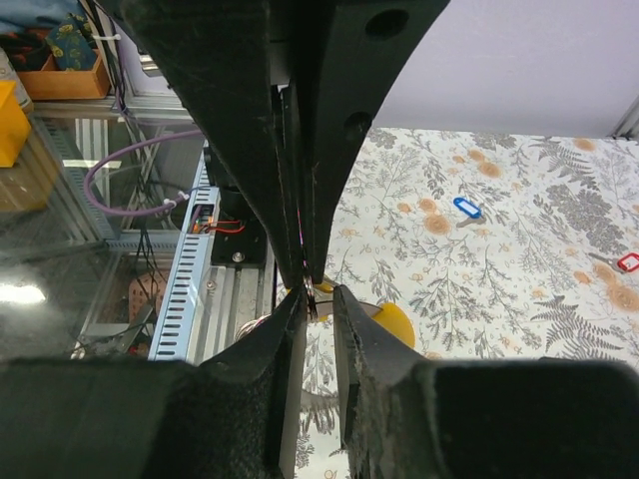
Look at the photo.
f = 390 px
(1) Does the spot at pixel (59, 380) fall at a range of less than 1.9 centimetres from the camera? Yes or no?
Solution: No.
